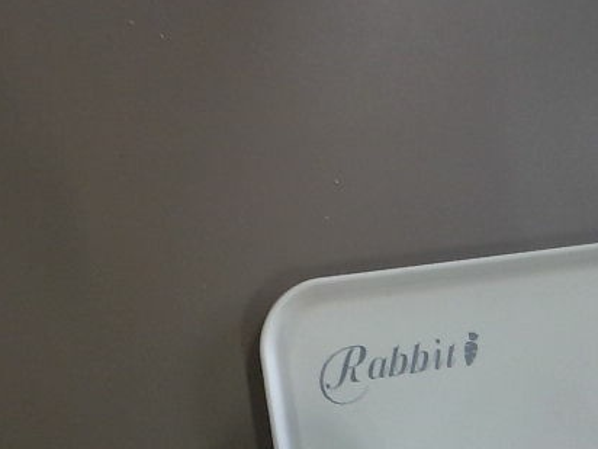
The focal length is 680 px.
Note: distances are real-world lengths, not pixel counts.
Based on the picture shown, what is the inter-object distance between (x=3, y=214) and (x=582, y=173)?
1.030 ft

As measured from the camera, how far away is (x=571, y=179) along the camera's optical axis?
0.390 m

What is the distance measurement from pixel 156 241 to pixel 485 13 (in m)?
0.230

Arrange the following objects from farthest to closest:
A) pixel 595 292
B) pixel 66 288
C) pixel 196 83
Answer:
1. pixel 595 292
2. pixel 196 83
3. pixel 66 288

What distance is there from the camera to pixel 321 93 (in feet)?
1.211

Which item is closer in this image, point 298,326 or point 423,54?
point 298,326

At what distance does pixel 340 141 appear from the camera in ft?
1.204

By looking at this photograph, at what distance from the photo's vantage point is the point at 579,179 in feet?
1.284

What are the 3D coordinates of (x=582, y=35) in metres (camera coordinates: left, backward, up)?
(-0.167, -0.407, 0.111)

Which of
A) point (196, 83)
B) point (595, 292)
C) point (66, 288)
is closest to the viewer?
point (66, 288)

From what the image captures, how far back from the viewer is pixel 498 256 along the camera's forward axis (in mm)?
366

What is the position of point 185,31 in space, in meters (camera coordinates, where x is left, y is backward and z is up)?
(0.061, -0.359, 0.104)

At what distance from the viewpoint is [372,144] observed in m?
0.370

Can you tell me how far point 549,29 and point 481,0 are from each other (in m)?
0.044

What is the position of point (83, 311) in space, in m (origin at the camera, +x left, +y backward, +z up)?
(0.106, -0.327, -0.043)

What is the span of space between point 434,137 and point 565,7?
0.389ft

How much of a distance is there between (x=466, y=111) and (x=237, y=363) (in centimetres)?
18.8

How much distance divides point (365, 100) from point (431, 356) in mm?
141

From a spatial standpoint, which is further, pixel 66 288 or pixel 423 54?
pixel 423 54

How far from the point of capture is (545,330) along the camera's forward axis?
37.1 cm

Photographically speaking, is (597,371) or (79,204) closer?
(79,204)

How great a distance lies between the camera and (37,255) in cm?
32.7

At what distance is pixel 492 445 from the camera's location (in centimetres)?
35.5
